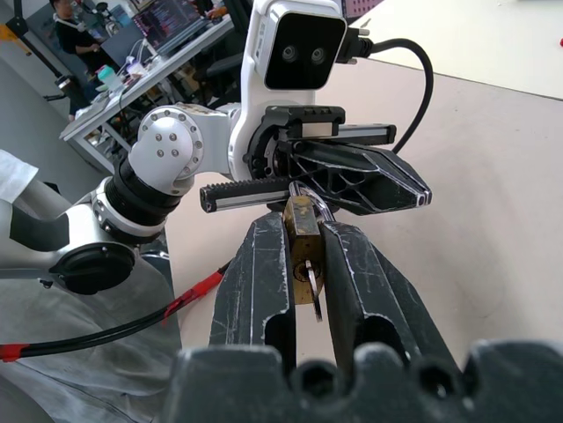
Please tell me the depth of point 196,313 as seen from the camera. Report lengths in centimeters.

32

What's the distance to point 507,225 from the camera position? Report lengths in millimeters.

230

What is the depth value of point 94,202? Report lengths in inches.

11

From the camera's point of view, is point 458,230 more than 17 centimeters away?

yes

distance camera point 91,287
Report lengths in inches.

11

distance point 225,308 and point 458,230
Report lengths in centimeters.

23

